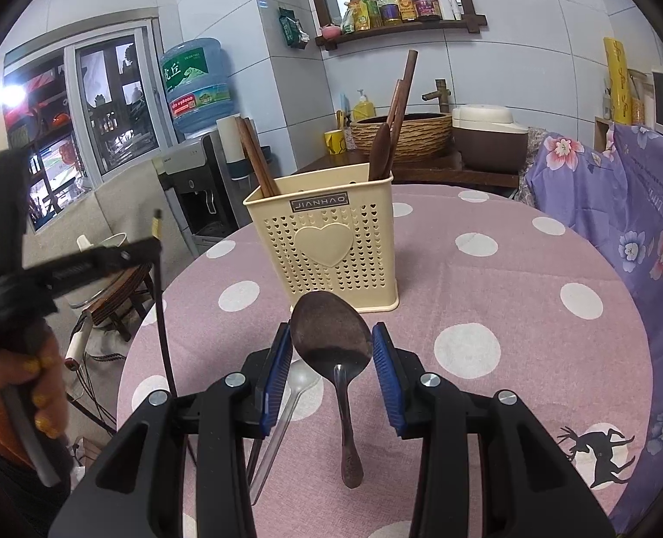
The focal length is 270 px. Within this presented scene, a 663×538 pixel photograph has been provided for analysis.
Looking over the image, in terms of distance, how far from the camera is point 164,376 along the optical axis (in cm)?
27.1

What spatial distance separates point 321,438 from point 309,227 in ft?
0.63

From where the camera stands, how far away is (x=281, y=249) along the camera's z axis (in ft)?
0.88

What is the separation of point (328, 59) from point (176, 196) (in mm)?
962

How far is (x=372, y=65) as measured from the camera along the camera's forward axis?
3.052 ft

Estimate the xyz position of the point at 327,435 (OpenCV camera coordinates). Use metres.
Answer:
(-0.003, 0.141, 0.194)

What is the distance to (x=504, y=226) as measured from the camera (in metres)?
0.39

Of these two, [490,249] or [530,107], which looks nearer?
[490,249]

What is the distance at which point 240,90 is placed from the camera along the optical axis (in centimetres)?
86.2

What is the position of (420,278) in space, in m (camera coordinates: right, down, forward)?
(0.116, 0.013, 0.335)

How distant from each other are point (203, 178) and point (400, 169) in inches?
27.18

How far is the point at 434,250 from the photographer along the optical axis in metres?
0.38

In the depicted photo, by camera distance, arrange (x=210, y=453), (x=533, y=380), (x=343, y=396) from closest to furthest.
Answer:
(x=210, y=453), (x=343, y=396), (x=533, y=380)

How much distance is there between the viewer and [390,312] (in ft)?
0.98

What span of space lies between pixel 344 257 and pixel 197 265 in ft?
1.21

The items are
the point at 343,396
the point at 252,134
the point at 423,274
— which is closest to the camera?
the point at 343,396

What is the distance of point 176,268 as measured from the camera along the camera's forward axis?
42.22 inches

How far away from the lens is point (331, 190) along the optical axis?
0.22 meters

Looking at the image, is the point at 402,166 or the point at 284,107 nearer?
the point at 402,166

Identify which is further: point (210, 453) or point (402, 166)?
point (402, 166)

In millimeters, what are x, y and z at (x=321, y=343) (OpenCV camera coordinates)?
(-4, 32, 111)

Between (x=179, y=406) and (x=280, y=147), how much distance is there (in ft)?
3.46

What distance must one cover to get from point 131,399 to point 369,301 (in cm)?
33.7
